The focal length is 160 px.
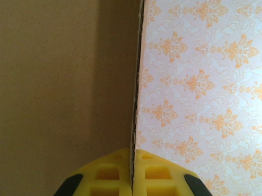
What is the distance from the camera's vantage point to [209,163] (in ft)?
1.106

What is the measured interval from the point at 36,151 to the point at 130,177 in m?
0.105

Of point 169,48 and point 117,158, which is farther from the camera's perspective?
point 169,48

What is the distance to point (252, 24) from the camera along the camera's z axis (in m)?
0.288

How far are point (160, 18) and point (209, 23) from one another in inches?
3.79

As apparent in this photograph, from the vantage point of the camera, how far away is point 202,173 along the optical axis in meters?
0.343

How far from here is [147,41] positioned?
345 millimetres

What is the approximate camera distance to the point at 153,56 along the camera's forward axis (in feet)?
1.135

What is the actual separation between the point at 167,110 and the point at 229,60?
0.156 metres

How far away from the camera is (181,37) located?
32.5 centimetres

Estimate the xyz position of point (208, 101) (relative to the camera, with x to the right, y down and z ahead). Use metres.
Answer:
(0.154, 0.011, 0.324)

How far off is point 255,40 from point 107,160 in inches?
13.57

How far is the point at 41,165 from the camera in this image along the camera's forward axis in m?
0.131

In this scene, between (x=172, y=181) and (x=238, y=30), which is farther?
(x=238, y=30)

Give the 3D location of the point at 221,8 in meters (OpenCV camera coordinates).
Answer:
(0.168, -0.166, 0.299)

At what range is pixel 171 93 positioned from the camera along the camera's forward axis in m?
0.344
